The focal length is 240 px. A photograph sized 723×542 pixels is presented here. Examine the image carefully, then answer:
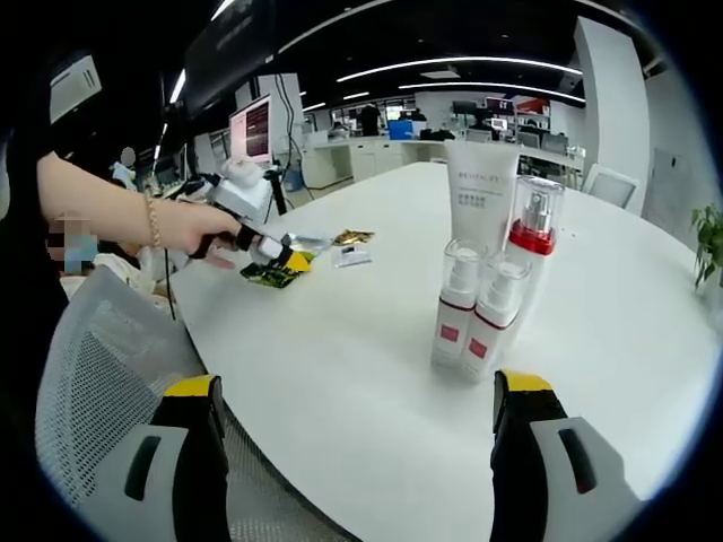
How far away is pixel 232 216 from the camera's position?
0.938 feet

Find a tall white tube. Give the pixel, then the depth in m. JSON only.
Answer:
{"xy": [480, 191], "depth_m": 0.161}

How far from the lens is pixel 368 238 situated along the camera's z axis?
446mm

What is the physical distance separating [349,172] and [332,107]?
249.5cm

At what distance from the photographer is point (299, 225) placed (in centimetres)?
56.0

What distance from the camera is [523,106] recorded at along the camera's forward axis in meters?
3.368

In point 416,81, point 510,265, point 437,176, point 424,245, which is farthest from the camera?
point 416,81

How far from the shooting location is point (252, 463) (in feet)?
0.465

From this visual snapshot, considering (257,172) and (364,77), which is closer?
(257,172)

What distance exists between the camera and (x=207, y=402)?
0.229ft

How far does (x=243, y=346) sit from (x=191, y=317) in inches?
5.64

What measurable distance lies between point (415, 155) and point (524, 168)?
1946mm

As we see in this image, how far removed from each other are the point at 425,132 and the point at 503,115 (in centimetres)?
285.0

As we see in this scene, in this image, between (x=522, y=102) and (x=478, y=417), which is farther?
(x=522, y=102)

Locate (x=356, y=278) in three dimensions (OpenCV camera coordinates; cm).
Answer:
(-0.3, 0.9, 34.8)

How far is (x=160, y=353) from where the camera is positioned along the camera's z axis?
0.245 metres

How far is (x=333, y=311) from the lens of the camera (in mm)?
296

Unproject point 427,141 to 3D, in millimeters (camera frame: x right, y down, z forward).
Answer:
(743, -1399, 2218)

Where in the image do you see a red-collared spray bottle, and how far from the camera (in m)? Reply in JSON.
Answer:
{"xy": [530, 233], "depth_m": 0.140}
